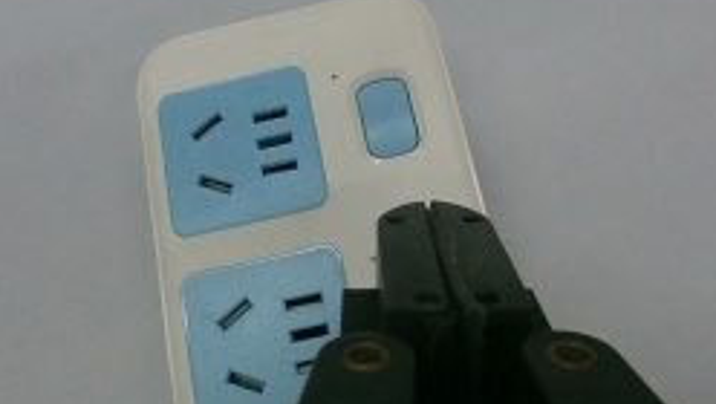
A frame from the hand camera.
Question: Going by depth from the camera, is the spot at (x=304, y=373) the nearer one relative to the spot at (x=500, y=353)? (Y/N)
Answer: N

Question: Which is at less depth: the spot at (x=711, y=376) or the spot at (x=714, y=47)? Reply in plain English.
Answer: Should be the spot at (x=711, y=376).

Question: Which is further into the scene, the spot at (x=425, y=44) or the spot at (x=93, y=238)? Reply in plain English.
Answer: The spot at (x=93, y=238), I'd say.

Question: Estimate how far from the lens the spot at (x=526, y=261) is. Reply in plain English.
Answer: Approximately 15.5 cm.

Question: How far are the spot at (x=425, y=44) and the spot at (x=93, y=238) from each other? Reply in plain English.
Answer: About 10.0 cm.

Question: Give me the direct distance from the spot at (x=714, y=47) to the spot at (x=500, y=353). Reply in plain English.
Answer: Best guess: 13.4 cm.

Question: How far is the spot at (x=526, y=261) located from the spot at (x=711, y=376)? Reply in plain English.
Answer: roughly 5.0 cm

